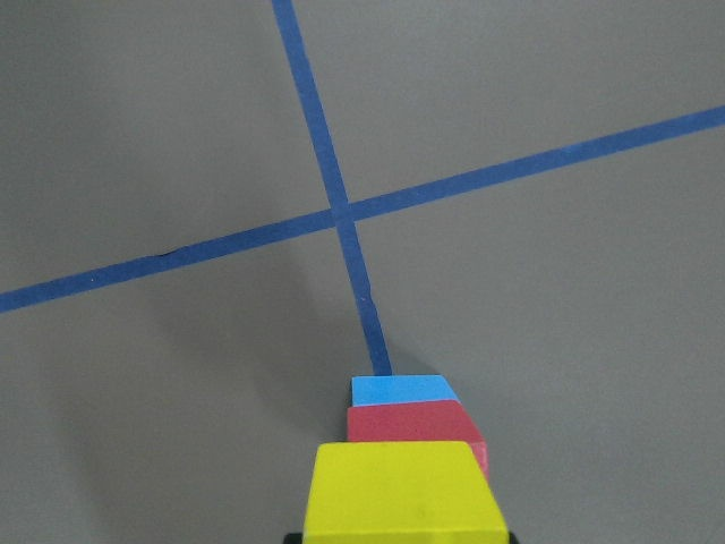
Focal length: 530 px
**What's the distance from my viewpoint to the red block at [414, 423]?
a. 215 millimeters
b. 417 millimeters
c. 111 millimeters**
a

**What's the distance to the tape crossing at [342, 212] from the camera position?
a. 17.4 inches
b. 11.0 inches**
b

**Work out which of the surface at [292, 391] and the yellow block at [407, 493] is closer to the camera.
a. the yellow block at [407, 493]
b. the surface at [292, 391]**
a

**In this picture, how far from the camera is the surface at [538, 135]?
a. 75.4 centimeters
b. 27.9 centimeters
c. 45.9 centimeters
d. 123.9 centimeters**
b

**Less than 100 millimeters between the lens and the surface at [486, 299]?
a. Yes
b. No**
b

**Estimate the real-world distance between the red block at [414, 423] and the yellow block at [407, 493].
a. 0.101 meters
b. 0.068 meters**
b

